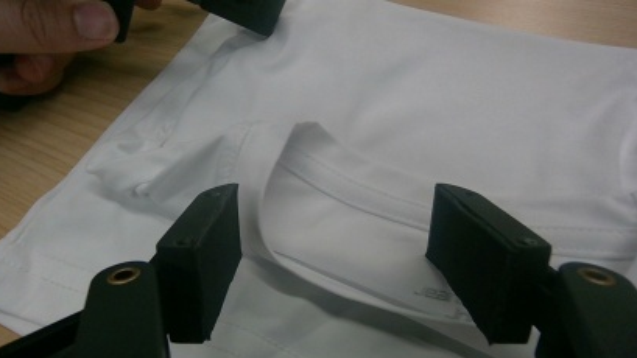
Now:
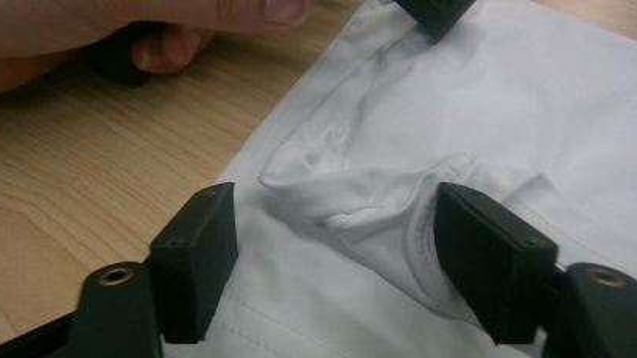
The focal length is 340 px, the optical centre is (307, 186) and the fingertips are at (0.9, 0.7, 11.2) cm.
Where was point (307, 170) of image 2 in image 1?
[118, 153]
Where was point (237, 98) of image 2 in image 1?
[97, 108]
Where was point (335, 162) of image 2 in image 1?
[157, 145]
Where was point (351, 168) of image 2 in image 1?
[168, 148]
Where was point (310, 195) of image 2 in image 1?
[117, 171]
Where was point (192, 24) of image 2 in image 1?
[19, 51]
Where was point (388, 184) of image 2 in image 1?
[190, 155]
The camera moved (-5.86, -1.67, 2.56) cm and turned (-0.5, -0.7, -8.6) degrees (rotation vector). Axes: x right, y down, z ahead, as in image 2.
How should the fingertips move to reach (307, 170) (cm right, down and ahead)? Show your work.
Same point in image 1: (118, 153)
Lens distortion: small
Corrected for the turn = (118, 153) rotated by (0.5, 0.7, 8.6) degrees = (130, 123)
Shift in x = 130 - 307 = -177 px
Pixels from centre = 130 - 307 = -177 px
Depth = (focal length · move right - pixels from centre · move ahead) / shift = (340 · (-5.86) - (-177) · 2.56) / (-177) = (-1992.4 - (-453.12)) / (-177) = -1539.28 / (-177) = 8.7 cm
Right of the camera = (x - centre x) · depth / focal length = (307 - 307) · 8.7 / 340 = 0.0 cm
Down from the camera = (y - centre y) · depth / focal length = (170 - 186) · 8.7 / 340 = -0.4 cm
From the fingertips = (right, down, depth) - fingertips = (0.0, -0.4, 8.7) - (0.9, 0.7, 11.2) = (-0.9, -1.1, -2.5) cm
Would the fingertips close on that exact spot? maybe
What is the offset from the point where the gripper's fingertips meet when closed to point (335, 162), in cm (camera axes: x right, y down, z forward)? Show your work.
Same point in image 1: (157, 145)
Lens distortion: small
Corrected for the turn = (157, 145) rotated by (0.5, 0.7, 8.6) degrees = (170, 121)
Shift in x = 170 - 335 = -165 px
Pixels from centre = 170 - 307 = -137 px
Depth = (focal length · move right - pixels from centre · move ahead) / shift = (340 · (-5.86) - (-137) · 2.56) / (-165) = (-1992.4 - (-350.72)) / (-165) = -1641.68 / (-165) = 9.9 cm
Right of the camera = (x - centre x) · depth / focal length = (335 - 307) · 9.9 / 340 = 0.8 cm
Down from the camera = (y - centre y) · depth / focal length = (162 - 186) · 9.9 / 340 = -0.7 cm
From the fingertips = (right, down, depth) - fingertips = (0.8, -0.7, 9.9) - (0.9, 0.7, 11.2) = (-0.1, -1.4, -1.3) cm
Would the fingertips close on that exact spot? maybe
